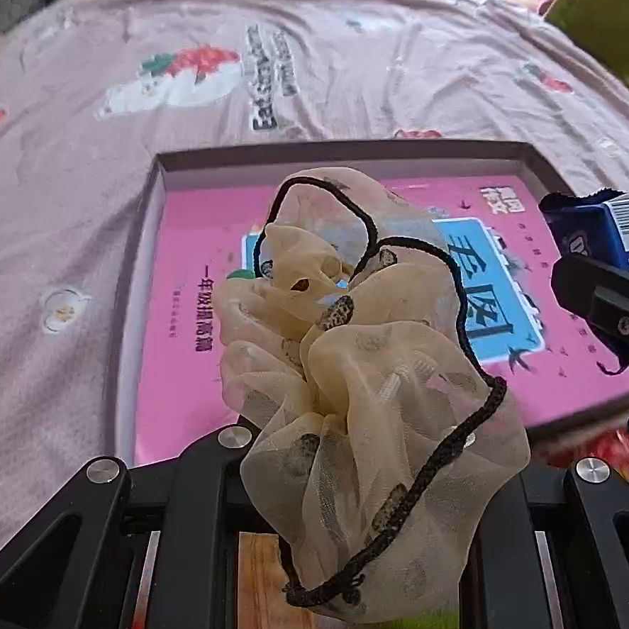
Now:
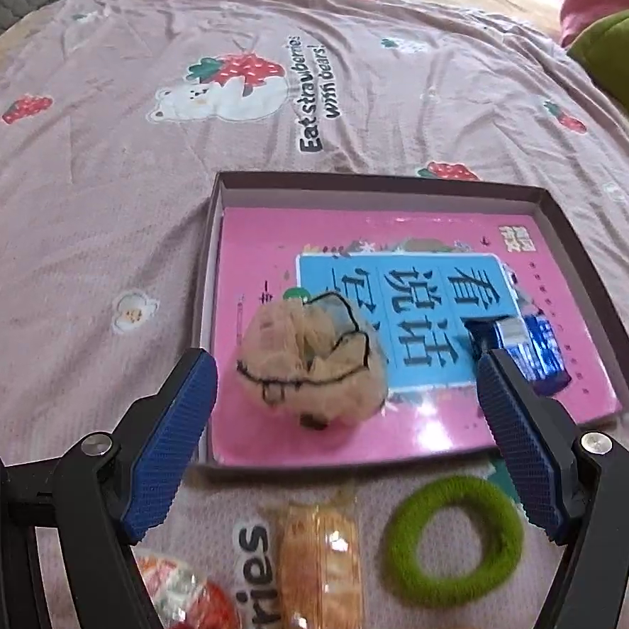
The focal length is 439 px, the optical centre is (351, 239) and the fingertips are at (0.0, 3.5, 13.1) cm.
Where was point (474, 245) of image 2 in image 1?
[452, 209]
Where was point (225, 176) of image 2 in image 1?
[164, 158]
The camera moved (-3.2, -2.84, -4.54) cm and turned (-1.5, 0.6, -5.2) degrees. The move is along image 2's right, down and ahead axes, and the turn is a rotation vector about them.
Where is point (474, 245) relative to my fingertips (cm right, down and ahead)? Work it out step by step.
Match in image 1: (452, 209)
Lens distortion: small
Corrected for the turn = (452, 209) rotated by (1.5, -0.6, 5.2) degrees = (450, 207)
Parallax in y = 207 - 245 = -38 px
Pixels from centre = 207 - 239 = -32 px
Depth = (focal length · move down - pixels from centre · move ahead) / parallax = (439 · (-2.84) - (-32) · (-4.54)) / (-38) = (-1246.76 - 145.28) / (-38) = -1392.04 / (-38) = 36.6 cm
Right of the camera ≈ 10.6 cm
Down from the camera ≈ 0.5 cm
Offset = (right, down, depth) - fingertips = (10.6, 0.5, 36.6) - (0.0, 3.5, 13.1) = (10.6, -3.0, 23.5) cm
Would closing now pinch that exact spot? no
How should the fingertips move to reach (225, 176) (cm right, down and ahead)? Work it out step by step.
Match in image 1: (164, 158)
Lens distortion: too large to triangulate
Depth by eye ≈ 33.6 cm
Right of the camera ≈ -10.0 cm
Down from the camera ≈ -5.0 cm
Offset = (right, down, depth) - fingertips = (-10.0, -5.0, 33.6) - (0.0, 3.5, 13.1) = (-10.0, -8.5, 20.5) cm
Would closing now pinch that exact spot? no
